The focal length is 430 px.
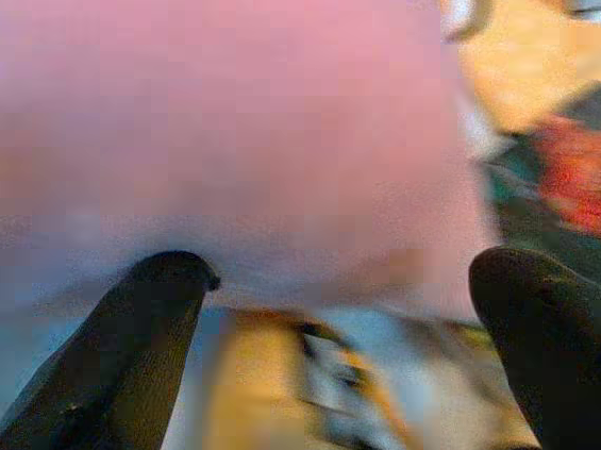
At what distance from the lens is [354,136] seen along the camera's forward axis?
0.084 m

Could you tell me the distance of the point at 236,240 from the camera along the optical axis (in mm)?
88

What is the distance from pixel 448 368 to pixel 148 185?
0.547 ft

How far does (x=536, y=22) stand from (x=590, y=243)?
0.186m

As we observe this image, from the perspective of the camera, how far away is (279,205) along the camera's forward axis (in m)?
0.085

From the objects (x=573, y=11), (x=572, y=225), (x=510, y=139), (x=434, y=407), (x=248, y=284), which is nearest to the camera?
(x=248, y=284)

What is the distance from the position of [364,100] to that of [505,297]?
0.048m

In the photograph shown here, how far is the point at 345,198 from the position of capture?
9.0 centimetres

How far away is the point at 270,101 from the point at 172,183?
22mm

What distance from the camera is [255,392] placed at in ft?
0.456

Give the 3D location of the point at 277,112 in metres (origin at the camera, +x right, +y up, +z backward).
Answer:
(-0.004, 0.019, -0.074)

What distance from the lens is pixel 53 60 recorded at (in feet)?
0.201

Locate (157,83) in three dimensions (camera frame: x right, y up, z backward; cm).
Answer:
(-2.2, 2.2, -6.6)

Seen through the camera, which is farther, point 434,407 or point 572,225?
point 572,225

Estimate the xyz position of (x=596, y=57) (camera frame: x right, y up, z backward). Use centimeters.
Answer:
(20.4, 11.5, -29.5)

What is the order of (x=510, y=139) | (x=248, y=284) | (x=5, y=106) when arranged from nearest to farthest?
(x=5, y=106)
(x=248, y=284)
(x=510, y=139)

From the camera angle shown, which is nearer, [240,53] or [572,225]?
[240,53]

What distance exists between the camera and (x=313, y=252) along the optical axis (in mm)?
96

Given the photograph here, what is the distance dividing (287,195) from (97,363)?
0.043 meters

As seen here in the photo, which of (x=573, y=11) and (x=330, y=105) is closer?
(x=330, y=105)

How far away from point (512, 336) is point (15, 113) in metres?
0.093

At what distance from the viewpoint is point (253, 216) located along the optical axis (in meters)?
0.084

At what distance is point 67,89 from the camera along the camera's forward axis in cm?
6.3
